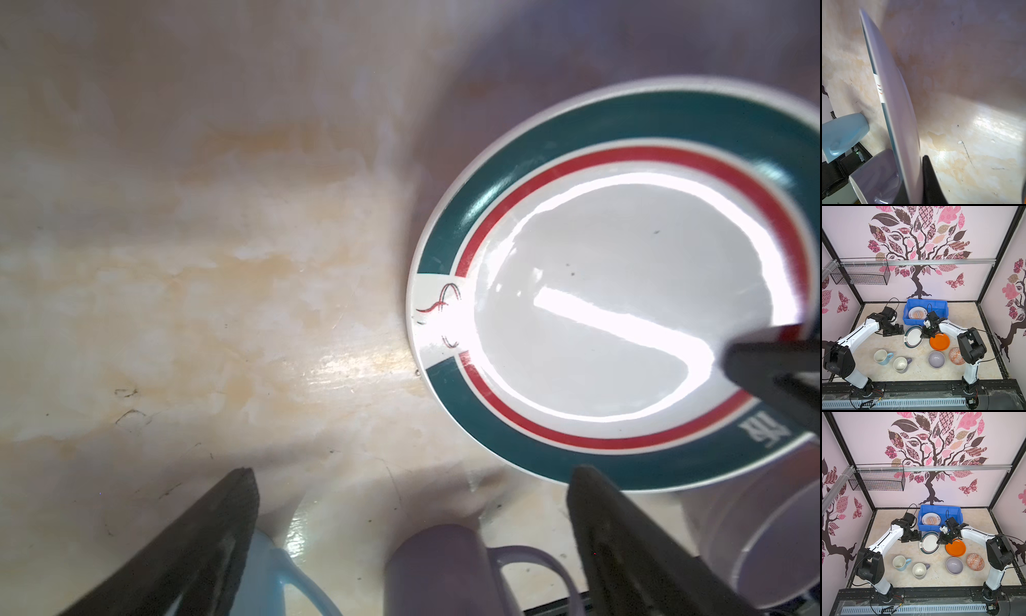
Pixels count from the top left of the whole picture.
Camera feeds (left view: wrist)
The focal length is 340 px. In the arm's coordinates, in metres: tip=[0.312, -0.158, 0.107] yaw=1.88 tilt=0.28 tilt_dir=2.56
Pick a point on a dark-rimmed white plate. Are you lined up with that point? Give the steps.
Dark-rimmed white plate: pixel (605, 298)
Spot straight below the gripper: (366, 345)
Error right in the picture ≈ 0.112 m
Error up in the picture ≈ 0.027 m
Picture right, in the arm's axes = (cos(yaw), sin(yaw)) = (cos(1.88), sin(1.88)) = (-0.304, 0.953)
Picture up, in the arm's axes = (-sin(yaw), cos(yaw)) = (-0.953, -0.304)
Move = error right × picture right + error up × picture up = 0.112 × (-0.304, 0.953) + 0.027 × (-0.953, -0.304) = (-0.060, 0.099) m
New position = tip + move = (0.312, -0.158) + (-0.060, 0.099) = (0.252, -0.059) m
Length of the move = √((-0.060)² + 0.099²) = 0.116 m
Lined up (within 0.02 m)? 0.116 ≥ 0.02, so no
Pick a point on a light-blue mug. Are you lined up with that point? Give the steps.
Light-blue mug: pixel (274, 582)
Spot straight below the gripper: (366, 345)
Error right in the picture ≈ -0.055 m
Error up in the picture ≈ -0.107 m
Picture right, in the arm's axes = (cos(yaw), sin(yaw)) = (cos(1.88), sin(1.88)) = (-0.304, 0.953)
Picture up, in the arm's axes = (-sin(yaw), cos(yaw)) = (-0.953, -0.304)
Move = error right × picture right + error up × picture up = -0.055 × (-0.304, 0.953) + (-0.107) × (-0.953, -0.304) = (0.119, -0.020) m
New position = tip + move = (0.312, -0.158) + (0.119, -0.020) = (0.431, -0.178) m
Length of the move = √(0.119² + (-0.020)²) = 0.121 m
Lined up (within 0.02 m)? 0.121 ≥ 0.02, so no
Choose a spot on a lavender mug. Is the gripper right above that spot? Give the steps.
Lavender mug: pixel (439, 570)
Spot straight below the gripper: (366, 345)
Error right in the picture ≈ 0.037 m
Error up in the picture ≈ -0.135 m
Picture right, in the arm's axes = (cos(yaw), sin(yaw)) = (cos(1.88), sin(1.88)) = (-0.304, 0.953)
Picture up, in the arm's axes = (-sin(yaw), cos(yaw)) = (-0.953, -0.304)
Move = error right × picture right + error up × picture up = 0.037 × (-0.304, 0.953) + (-0.135) × (-0.953, -0.304) = (0.117, 0.076) m
New position = tip + move = (0.312, -0.158) + (0.117, 0.076) = (0.429, -0.082) m
Length of the move = √(0.117² + 0.076²) = 0.140 m
Lined up (within 0.02 m)? 0.140 ≥ 0.02, so no
